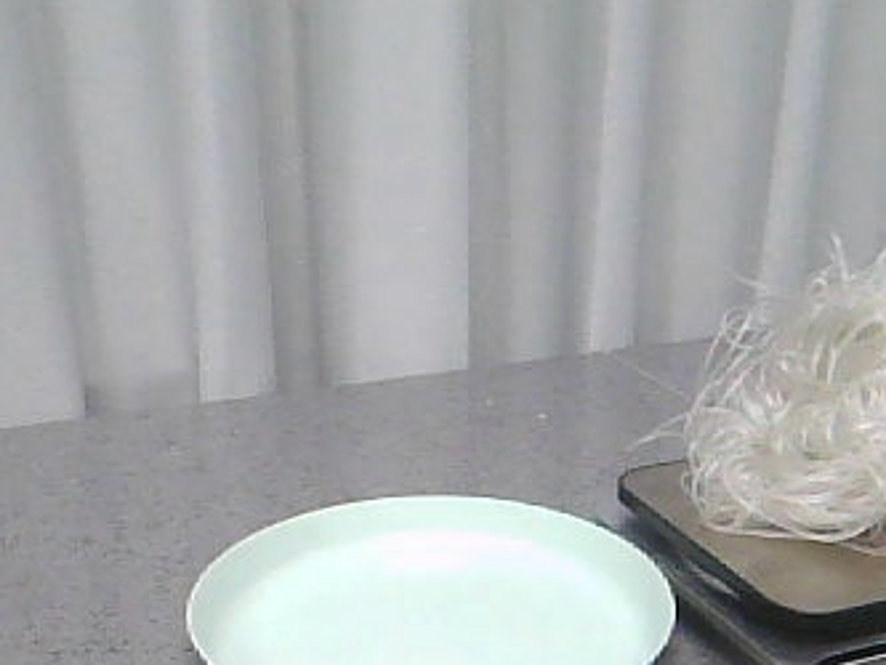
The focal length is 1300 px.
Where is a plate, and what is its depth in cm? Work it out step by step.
Location: (493, 623)
Opposite edges: (190, 600), (664, 644)
Size in pixels = sqrt((664 - 190)^2 + (644 - 600)^2) = 476 px
Real size ≈ 18.0 cm
Depth = focal length * real size / size in pixels = 1300 * 18.0 / 476 = 49.2 cm
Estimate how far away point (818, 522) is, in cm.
49.7
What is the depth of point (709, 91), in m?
0.831
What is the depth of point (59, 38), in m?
0.671
